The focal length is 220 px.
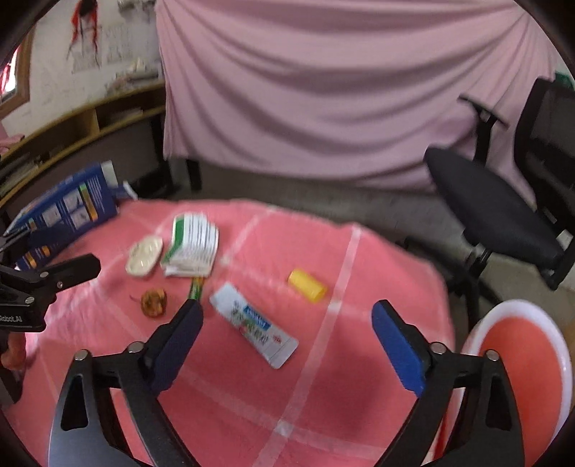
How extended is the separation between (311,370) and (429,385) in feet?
0.288

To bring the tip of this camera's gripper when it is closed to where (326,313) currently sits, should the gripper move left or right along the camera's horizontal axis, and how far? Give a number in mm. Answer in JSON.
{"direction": "right", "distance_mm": 30}

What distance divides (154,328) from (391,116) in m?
0.898

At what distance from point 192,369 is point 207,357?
0.014 meters

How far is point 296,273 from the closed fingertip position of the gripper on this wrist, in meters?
0.052

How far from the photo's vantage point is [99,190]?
0.691ft

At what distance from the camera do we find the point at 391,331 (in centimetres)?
8.4

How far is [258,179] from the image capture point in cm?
115.5

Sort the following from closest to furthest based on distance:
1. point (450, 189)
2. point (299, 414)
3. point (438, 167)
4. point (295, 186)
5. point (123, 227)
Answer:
point (299, 414), point (123, 227), point (450, 189), point (438, 167), point (295, 186)

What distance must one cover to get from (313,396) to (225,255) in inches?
5.71

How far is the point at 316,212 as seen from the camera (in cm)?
113.1

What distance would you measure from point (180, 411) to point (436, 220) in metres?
1.137

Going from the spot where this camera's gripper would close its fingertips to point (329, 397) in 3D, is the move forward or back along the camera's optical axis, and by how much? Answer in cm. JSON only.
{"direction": "back", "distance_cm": 2.4}

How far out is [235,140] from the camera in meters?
0.922

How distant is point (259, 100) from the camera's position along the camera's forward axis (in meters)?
0.782

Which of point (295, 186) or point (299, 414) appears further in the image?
point (295, 186)

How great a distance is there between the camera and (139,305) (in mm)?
149

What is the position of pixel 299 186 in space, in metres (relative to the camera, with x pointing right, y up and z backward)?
(0.073, 0.272, -1.094)

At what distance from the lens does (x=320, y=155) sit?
855mm

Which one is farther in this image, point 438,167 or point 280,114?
point 280,114

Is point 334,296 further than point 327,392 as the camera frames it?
Yes

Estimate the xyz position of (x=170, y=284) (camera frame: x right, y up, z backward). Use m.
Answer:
(-0.102, -0.039, -0.175)

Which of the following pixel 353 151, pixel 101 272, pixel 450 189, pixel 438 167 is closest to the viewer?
pixel 101 272

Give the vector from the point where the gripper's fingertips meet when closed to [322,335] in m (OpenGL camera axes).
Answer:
(0.025, -0.030, -0.014)

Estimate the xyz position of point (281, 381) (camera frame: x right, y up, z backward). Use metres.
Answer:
(-0.002, -0.086, -0.115)

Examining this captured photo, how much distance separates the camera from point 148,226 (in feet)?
0.774

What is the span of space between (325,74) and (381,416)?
2.996ft
